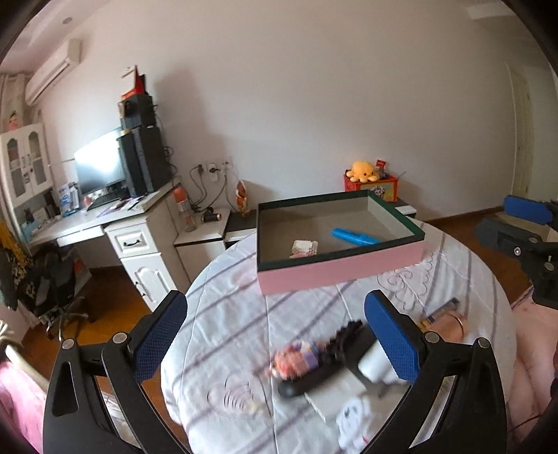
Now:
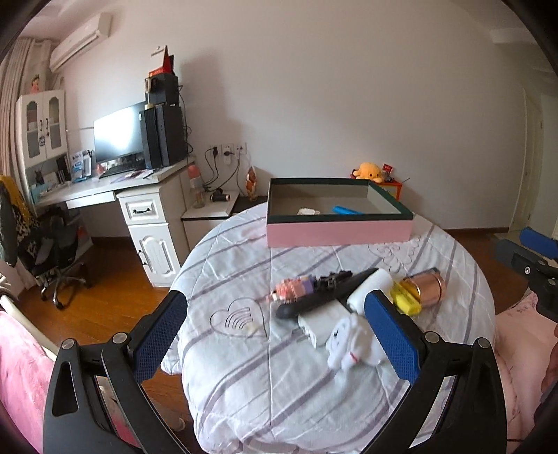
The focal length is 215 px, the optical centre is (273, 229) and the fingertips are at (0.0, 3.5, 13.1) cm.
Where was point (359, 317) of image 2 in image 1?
[372, 401]
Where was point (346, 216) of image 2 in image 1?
[350, 250]
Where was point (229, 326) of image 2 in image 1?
[228, 405]
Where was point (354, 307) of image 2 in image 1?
[367, 374]
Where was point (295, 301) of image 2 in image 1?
[298, 378]
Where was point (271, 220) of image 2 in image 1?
[263, 268]
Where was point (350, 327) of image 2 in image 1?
[362, 415]
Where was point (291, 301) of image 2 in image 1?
[293, 379]
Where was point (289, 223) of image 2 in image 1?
[284, 268]
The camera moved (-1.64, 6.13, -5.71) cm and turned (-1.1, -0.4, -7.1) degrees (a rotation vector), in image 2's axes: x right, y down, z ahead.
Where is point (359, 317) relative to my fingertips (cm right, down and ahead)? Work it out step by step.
Match in image 1: (372, 401)
Lens distortion: too large to triangulate
Depth ≈ 17.4 cm
Right of the camera ≈ 7.8 cm
Down from the camera ≈ 8.0 cm
From the fingertips = (right, down, depth) - fingertips = (7.8, 8.0, 17.4) - (0.0, 3.5, 13.1) = (7.8, 4.5, 4.3) cm
Would closing now pinch that exact spot? no
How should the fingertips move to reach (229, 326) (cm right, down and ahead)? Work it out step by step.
Match in image 1: (228, 405)
Lens distortion: too large to triangulate
Depth ≈ 22.6 cm
Right of the camera ≈ -5.1 cm
Down from the camera ≈ 11.1 cm
From the fingertips = (right, down, depth) - fingertips = (-5.1, 11.1, 22.6) - (0.0, 3.5, 13.1) = (-5.1, 7.6, 9.5) cm
Would closing now pinch that exact spot? no
